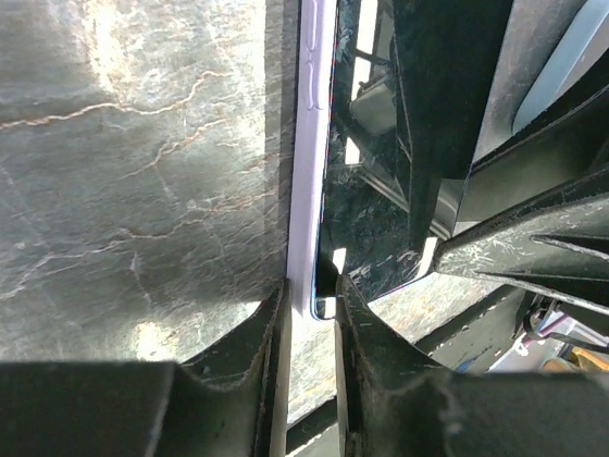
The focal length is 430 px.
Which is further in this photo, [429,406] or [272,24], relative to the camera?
[272,24]

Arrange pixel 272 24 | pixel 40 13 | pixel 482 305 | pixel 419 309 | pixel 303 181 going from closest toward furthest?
pixel 40 13, pixel 272 24, pixel 303 181, pixel 419 309, pixel 482 305

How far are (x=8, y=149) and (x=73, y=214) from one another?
0.060ft

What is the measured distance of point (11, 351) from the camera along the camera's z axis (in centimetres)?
9.8

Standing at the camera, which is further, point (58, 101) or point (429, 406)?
point (58, 101)

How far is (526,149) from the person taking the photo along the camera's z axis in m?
0.164

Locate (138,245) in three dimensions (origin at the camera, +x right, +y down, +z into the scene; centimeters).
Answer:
(-4.1, 0.4, 10.6)

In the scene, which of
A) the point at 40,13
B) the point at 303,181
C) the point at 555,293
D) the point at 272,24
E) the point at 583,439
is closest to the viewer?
the point at 583,439

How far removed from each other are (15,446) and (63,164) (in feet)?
0.223

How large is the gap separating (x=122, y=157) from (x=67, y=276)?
0.031m

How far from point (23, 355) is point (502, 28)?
0.162 meters

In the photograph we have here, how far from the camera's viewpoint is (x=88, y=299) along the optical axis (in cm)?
10.4

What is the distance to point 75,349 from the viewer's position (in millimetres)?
108

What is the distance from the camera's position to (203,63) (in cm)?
9.5

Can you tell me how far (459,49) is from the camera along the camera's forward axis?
12.8 centimetres

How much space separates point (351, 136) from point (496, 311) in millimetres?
288

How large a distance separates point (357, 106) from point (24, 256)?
8.8 centimetres

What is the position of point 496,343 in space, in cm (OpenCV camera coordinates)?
(18.2, 10.9, 39.6)

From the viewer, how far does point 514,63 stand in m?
0.182

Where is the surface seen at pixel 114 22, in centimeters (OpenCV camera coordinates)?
(-3.5, -3.8, 8.0)

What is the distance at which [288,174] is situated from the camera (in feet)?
0.418

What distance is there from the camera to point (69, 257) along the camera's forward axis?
3.78 inches
